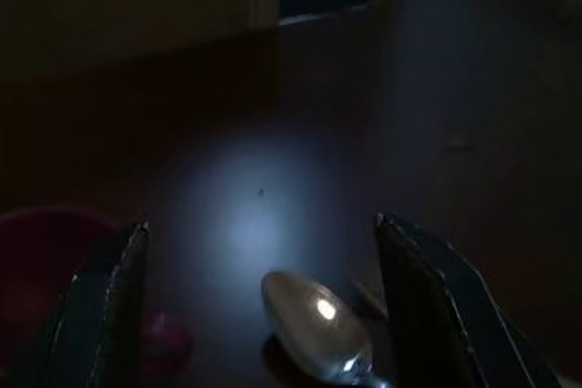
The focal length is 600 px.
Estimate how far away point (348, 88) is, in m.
0.524
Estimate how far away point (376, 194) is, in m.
0.391
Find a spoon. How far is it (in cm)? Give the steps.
Pixel: (320, 333)
Opposite edges: (304, 371), (358, 318)
Apparent size = √((358 − 304)² + (371 − 318)²) = 76 px
True size ≈ 3.6 cm
Distance = focal length × true size ÷ apparent size = 600 × 3.6 ÷ 76 = 28.4 cm
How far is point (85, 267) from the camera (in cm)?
9.0
